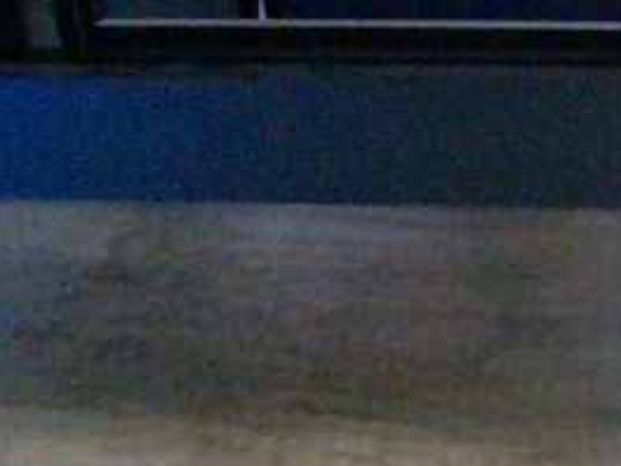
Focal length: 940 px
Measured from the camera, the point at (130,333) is 0.34 meters away.
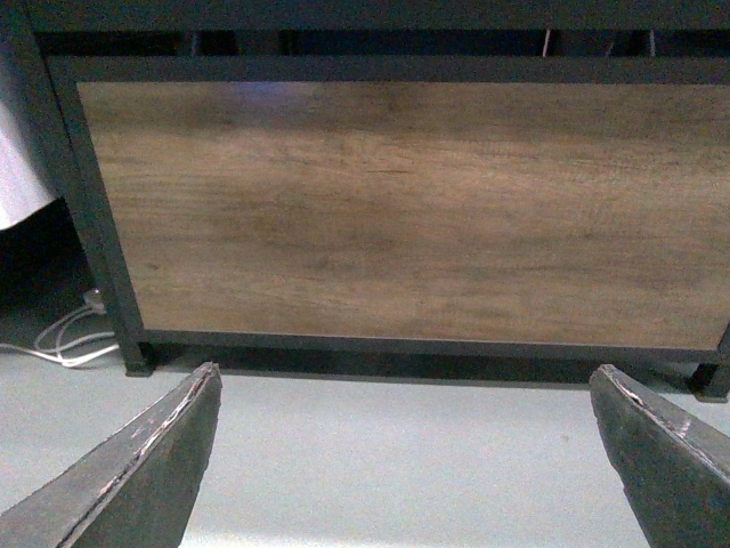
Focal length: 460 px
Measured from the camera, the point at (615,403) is 0.09 meters away.
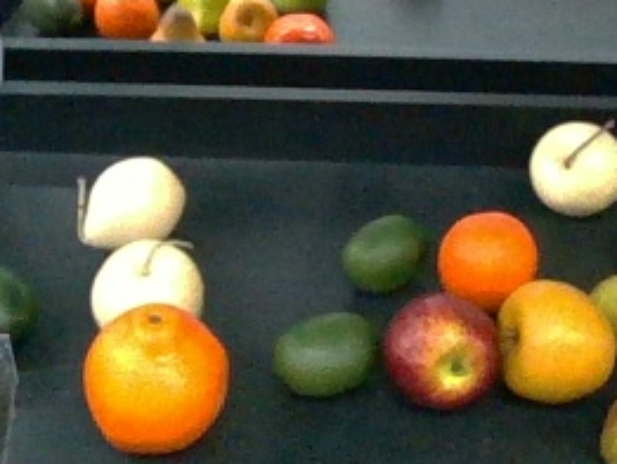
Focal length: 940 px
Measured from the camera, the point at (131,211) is 0.83 meters away.
